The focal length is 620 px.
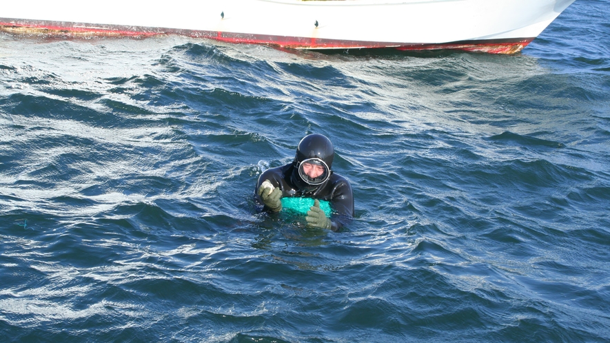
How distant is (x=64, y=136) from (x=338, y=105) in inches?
179

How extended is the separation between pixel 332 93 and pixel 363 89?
0.67 meters

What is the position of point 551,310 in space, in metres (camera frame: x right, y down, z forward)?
(1.96, 1.11, 4.96)

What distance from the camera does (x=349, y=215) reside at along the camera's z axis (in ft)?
20.9

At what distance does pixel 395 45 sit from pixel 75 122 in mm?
7738

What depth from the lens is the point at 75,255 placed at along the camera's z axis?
5078 mm

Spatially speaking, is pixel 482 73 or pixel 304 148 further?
pixel 482 73

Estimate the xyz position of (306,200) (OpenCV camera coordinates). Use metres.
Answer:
(0.01, 0.30, 6.32)

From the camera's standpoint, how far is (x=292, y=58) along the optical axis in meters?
12.8

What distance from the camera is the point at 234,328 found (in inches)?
169

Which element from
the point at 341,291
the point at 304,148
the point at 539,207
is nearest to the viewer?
the point at 341,291

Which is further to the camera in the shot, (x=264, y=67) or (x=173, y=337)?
(x=264, y=67)

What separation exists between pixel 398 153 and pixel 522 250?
2.81 m

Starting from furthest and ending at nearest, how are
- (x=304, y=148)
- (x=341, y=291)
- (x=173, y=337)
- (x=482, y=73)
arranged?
(x=482, y=73) > (x=304, y=148) > (x=341, y=291) > (x=173, y=337)

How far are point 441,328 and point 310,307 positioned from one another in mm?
970

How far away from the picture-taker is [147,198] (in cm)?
644

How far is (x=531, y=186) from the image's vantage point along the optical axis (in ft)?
26.3

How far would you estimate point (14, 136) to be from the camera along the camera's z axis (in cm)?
760

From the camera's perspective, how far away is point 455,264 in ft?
18.6

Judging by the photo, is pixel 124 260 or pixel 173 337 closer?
pixel 173 337

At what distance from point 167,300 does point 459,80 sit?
9247 millimetres

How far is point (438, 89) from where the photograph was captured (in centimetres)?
1180

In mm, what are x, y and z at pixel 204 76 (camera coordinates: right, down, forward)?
(-1737, -1648, 10758)
